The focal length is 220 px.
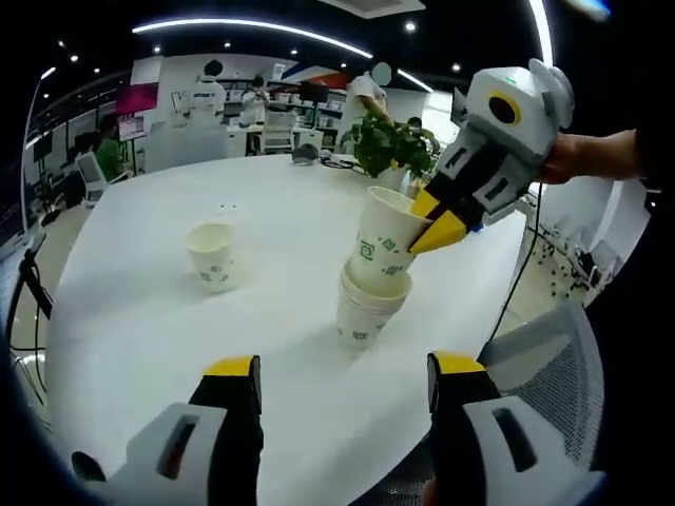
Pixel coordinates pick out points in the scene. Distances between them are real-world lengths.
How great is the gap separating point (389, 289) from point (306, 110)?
16.736 feet

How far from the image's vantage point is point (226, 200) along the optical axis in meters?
0.548

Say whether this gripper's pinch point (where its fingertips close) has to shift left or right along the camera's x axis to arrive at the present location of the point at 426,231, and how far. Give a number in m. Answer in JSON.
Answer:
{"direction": "right", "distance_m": 0.072}

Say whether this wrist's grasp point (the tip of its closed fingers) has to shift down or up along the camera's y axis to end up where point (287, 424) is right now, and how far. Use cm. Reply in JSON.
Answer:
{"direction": "down", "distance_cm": 12.3}

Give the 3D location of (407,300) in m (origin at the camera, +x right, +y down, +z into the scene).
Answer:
(0.108, 0.080, 0.358)

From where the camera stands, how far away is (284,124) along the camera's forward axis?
2.569 metres

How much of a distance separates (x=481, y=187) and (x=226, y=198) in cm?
61.0

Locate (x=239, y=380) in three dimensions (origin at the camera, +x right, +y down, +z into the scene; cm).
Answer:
(-4.4, 5.4, 7.7)

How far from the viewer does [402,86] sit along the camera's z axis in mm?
4659

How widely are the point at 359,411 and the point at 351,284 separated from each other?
143 millimetres

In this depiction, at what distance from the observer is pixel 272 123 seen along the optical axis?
2.454 meters

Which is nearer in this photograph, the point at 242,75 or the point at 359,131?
the point at 359,131

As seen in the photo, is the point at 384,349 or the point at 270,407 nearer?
the point at 270,407

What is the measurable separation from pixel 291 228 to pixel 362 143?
485 millimetres

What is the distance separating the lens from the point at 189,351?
0.206m

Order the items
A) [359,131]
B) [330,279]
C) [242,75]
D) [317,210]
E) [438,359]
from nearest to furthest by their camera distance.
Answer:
[438,359] → [330,279] → [317,210] → [359,131] → [242,75]

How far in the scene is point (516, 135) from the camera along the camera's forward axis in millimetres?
110

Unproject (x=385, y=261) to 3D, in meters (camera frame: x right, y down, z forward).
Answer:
(0.037, 0.008, 0.191)

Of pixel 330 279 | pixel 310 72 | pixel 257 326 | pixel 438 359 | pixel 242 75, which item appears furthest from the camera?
pixel 310 72

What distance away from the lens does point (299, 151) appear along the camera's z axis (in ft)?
3.111

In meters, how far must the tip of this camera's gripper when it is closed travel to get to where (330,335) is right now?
0.165

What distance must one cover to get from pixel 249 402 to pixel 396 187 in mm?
882

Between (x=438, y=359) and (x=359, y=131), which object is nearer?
(x=438, y=359)

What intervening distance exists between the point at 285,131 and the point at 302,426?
313.8cm

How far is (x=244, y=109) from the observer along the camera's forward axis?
290.0 centimetres

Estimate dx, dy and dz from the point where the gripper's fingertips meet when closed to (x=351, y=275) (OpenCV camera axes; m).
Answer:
(0.011, -0.028, 0.096)

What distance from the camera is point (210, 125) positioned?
2.673 ft
